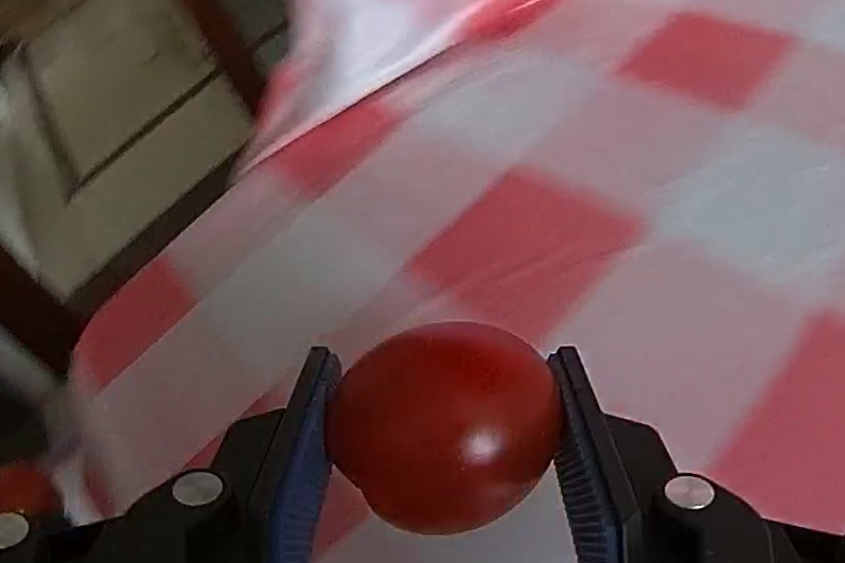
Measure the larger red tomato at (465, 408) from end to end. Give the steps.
Actual span ~ 3.7 cm
Opposite edges: (362, 494), (535, 350)
Span in pixels = sqrt((535 - 362)**2 + (494 - 350)**2) = 225 px
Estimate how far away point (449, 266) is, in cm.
20.2
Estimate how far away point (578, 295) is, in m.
0.178
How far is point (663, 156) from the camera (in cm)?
20.3
